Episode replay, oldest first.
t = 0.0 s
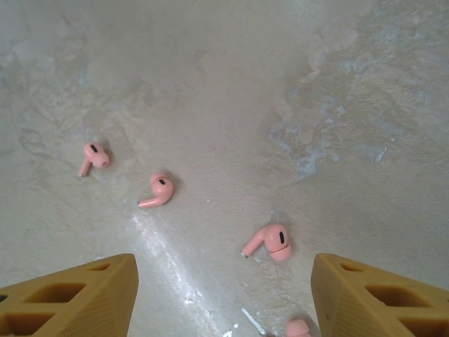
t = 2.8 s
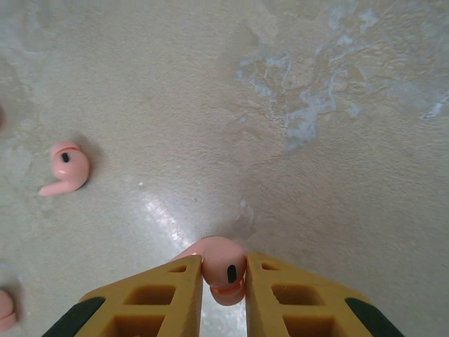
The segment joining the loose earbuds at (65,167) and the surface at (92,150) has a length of 1.6 centimeters.
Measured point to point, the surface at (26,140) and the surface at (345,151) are 15.6 centimeters apart.
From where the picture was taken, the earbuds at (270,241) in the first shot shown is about 16.7 centimeters away.
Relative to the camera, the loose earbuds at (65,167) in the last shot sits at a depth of 12.1 centimeters.
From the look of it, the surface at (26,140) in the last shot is 14.5 centimeters from the camera.
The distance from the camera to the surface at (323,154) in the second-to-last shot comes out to 18.0 centimeters.
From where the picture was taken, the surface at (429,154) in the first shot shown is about 16.1 centimeters away.
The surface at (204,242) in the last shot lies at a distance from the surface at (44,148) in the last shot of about 10.3 centimeters.
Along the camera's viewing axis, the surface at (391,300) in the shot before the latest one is 7.2 centimeters out.
